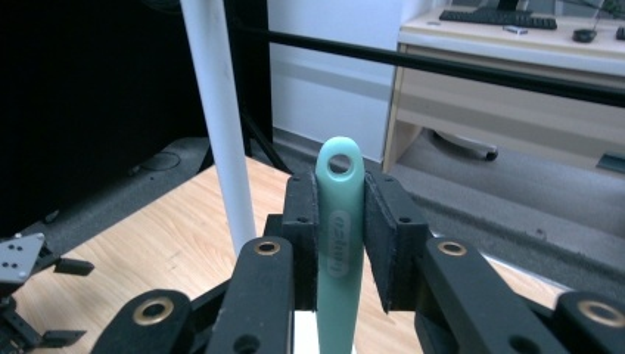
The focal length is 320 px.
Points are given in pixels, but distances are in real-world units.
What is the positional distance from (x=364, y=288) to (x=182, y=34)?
4.919 feet

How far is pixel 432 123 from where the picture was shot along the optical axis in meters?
1.440

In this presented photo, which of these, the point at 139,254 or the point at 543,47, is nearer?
the point at 139,254

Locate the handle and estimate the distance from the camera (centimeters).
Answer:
(339, 244), 11.3 centimeters

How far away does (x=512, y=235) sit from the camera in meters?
1.363

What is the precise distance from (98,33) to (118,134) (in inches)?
16.66

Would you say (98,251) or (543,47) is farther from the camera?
(543,47)

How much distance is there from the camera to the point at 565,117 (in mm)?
1149

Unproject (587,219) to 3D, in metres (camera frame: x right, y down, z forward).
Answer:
(1.248, 0.192, 1.440)

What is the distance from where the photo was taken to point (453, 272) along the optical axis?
0.061 metres

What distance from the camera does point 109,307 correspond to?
0.439 metres

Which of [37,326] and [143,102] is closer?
[37,326]

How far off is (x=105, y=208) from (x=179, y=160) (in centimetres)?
46.2

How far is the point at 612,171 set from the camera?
1.153 metres

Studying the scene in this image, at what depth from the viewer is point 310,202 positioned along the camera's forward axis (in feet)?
0.280

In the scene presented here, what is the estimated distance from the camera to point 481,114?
1.304 metres

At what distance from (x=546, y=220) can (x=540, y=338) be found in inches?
68.16

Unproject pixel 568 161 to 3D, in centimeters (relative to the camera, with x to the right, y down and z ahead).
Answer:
(97.7, -5.8, 121.2)
